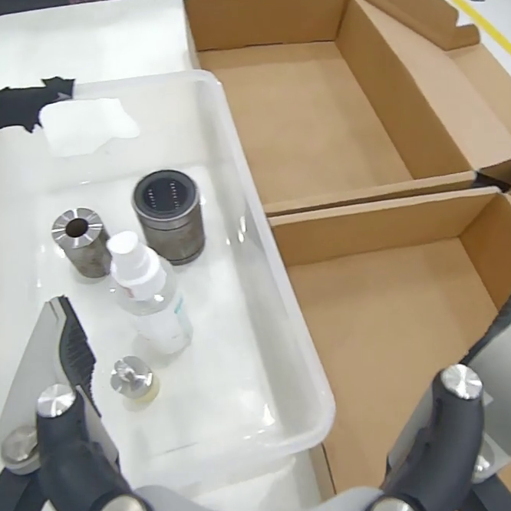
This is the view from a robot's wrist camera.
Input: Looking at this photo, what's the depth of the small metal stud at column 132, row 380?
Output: 23.9cm
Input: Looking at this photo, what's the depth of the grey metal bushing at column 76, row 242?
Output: 27.8cm
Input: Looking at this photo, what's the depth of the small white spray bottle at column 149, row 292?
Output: 20.7cm
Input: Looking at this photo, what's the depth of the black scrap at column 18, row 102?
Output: 27.9cm
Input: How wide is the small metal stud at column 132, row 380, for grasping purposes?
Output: 2.8cm
